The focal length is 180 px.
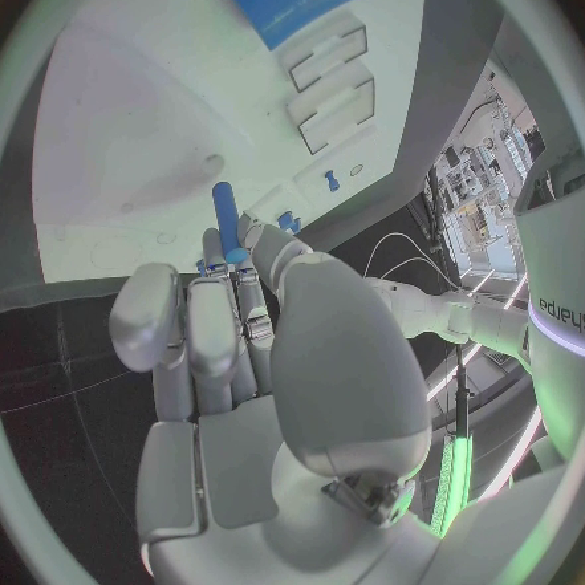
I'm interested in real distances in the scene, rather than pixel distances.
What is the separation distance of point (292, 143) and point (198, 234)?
14.4 cm

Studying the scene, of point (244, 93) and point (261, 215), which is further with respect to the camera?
point (261, 215)

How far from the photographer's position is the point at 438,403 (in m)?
2.28

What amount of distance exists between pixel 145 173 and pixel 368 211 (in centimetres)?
50.5

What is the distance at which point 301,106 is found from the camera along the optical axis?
101 millimetres

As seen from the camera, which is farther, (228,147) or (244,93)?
(228,147)

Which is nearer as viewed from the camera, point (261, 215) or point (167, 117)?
point (167, 117)

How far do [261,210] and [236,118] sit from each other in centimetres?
12.7

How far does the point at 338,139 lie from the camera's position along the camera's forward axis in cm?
15.8

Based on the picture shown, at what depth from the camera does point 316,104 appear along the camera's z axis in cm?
9.9

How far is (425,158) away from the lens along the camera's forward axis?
27.7cm

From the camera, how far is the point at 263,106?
10.0 cm

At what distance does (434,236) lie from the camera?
0.60 m

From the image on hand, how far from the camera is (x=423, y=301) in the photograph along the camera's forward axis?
0.35m

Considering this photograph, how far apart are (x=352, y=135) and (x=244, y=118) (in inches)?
4.75

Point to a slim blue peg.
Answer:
[227, 215]

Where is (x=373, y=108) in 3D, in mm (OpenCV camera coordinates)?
(68, -123, 109)

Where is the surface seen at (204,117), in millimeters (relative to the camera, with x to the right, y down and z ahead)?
(-57, -92, 87)
